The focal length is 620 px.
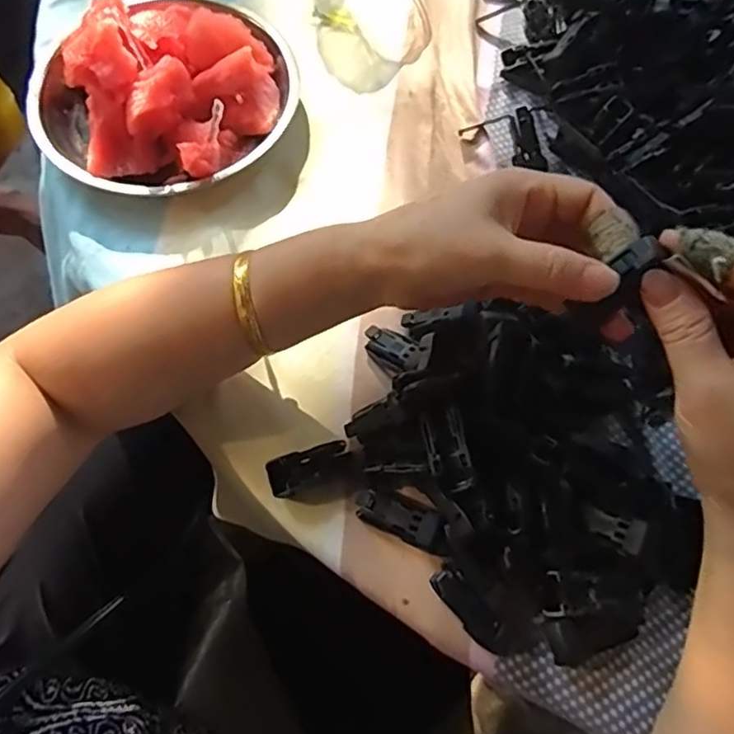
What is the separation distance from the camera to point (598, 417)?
373mm

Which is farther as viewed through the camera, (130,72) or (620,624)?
(130,72)

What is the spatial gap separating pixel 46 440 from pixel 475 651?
241 millimetres

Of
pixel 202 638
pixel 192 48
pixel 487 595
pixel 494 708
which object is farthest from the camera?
pixel 494 708

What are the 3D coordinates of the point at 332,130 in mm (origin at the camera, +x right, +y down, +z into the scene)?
(-26, -174, 446)

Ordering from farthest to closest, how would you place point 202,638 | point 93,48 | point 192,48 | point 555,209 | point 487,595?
point 202,638
point 192,48
point 93,48
point 487,595
point 555,209

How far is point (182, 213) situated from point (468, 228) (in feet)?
0.733

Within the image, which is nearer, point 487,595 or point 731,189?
point 487,595

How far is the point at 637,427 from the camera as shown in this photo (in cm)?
37.6

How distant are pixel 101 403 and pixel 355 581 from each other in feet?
0.550

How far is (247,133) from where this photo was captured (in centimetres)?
42.7

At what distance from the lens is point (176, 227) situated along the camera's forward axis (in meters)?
0.406

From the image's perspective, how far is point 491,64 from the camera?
1.572 ft

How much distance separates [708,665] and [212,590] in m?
0.356

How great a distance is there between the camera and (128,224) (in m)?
0.406

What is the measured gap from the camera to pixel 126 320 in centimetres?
31.2

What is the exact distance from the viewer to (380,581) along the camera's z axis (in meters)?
0.336

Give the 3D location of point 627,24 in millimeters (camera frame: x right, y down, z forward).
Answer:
(184, -245, 442)

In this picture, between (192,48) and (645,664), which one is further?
(192,48)

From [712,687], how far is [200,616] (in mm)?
360

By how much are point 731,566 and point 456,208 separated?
7.38 inches

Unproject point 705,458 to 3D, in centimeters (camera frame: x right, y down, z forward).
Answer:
(13.3, 3.5, 25.8)

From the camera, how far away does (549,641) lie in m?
0.321
